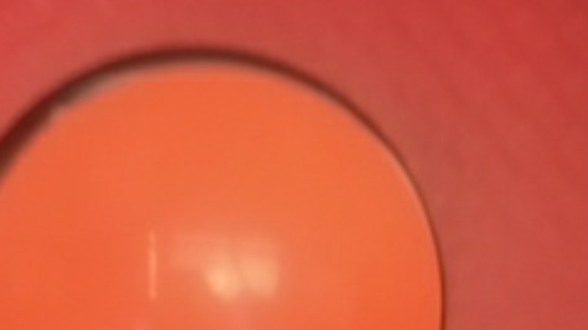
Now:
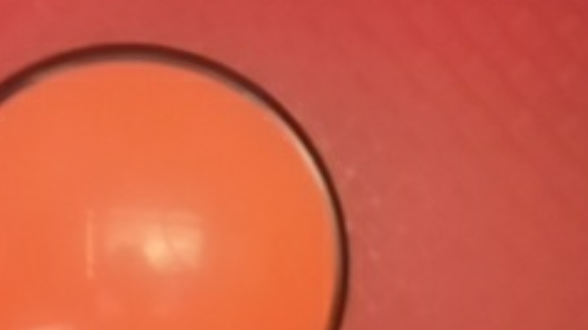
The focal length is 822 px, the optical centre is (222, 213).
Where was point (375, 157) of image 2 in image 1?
[467, 180]
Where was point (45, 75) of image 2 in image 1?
[110, 80]
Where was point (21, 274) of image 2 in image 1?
[78, 307]
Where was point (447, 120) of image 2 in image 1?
[547, 141]
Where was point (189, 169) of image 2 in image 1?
[274, 191]
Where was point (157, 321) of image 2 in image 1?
out of view
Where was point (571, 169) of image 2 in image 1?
out of view
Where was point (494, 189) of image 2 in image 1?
out of view
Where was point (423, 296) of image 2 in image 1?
out of view
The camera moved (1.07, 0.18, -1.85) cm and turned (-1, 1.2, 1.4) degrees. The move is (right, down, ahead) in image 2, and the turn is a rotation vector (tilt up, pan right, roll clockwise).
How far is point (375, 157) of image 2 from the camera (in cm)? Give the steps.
Match in image 1: (467, 180)
Lens distortion: small
Corrected for the turn = (467, 180) rotated by (1, -1.2, -1.4) degrees = (448, 160)
Shift in x = 448 − 375 = 73 px
Pixels from centre = 448 − 222 = 226 px
Depth = (focal length × move right − pixels from centre × move ahead) ÷ shift = (822 × 1.07 − 226 × (-1.85)) ÷ 73 = (879.54 − (-418.1)) ÷ 73 = 1297.64 ÷ 73 = 17.8 cm
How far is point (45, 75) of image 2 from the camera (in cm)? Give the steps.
Match in image 1: (110, 80)
Lens distortion: small
Corrected for the turn = (110, 80) rotated by (1, -1.2, -1.4) degrees = (89, 68)
Shift in x = 89 − 45 = 44 px
Pixels from centre = 89 − 222 = -133 px
Depth = (focal length × move right − pixels from centre × move ahead) ÷ shift = (822 × 1.07 − (-133) × (-1.85)) ÷ 44 = (879.54 − 246.05) ÷ 44 = 633.49 ÷ 44 = 14.4 cm
